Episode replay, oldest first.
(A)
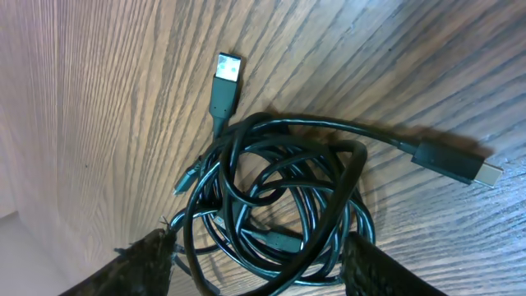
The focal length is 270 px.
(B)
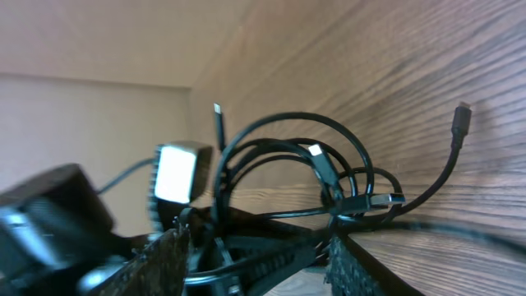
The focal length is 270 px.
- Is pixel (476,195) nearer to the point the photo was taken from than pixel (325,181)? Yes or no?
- No.
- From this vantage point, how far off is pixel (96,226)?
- 19.6 cm.
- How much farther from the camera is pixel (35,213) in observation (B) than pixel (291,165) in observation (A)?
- 3.3 cm.
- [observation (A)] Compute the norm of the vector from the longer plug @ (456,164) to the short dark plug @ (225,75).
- 11.5 cm.
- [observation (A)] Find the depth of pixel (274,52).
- 13.4 cm.
